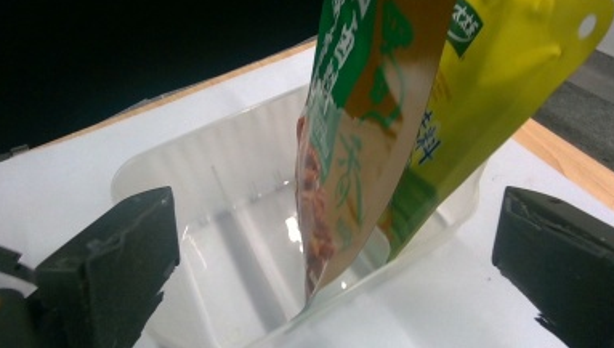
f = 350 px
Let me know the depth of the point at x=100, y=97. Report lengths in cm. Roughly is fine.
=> around 117 cm
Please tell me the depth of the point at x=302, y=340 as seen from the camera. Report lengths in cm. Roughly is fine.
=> around 25 cm
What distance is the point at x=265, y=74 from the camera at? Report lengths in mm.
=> around 455 mm
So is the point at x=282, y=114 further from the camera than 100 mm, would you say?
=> yes
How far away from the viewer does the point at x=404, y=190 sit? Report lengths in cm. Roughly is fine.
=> around 20 cm
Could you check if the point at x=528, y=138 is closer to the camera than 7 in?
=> no
